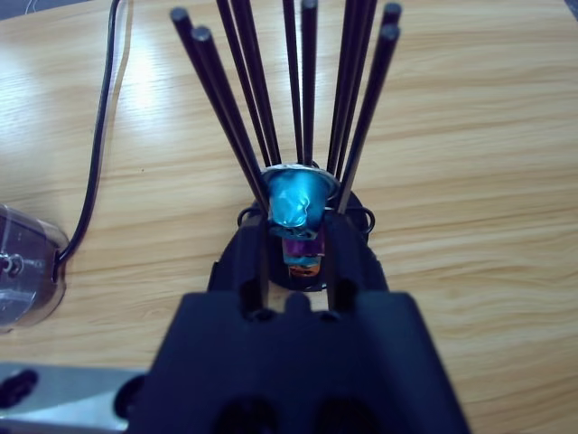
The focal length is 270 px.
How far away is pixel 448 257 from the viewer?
0.240 metres

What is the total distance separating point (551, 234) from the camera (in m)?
0.246

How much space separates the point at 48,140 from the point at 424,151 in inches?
15.51

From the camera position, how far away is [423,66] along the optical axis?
0.996 ft

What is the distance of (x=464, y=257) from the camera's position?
0.240 m

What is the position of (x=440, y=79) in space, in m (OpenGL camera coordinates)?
(0.161, 0.168, -0.298)

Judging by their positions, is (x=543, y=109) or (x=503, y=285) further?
(x=543, y=109)

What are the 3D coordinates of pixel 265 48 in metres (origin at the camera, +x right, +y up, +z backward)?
(-0.036, 0.212, -0.312)

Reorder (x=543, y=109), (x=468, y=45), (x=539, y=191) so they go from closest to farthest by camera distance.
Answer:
1. (x=539, y=191)
2. (x=543, y=109)
3. (x=468, y=45)

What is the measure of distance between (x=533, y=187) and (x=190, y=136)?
0.348 meters

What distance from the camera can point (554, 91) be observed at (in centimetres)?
29.3

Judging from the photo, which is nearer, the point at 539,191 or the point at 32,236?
the point at 32,236

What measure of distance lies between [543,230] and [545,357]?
4.44 inches

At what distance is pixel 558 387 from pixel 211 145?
0.375 m

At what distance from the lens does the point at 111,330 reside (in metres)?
0.223

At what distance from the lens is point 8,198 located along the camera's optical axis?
260 mm

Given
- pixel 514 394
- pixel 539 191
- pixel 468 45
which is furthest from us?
pixel 468 45

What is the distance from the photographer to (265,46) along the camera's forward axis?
12.31 inches

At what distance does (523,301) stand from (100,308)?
0.364 m

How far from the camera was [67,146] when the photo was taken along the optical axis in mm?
276

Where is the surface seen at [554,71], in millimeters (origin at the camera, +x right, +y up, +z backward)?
(305, 186, -302)

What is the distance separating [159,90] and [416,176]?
29.0cm

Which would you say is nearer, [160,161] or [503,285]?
[503,285]
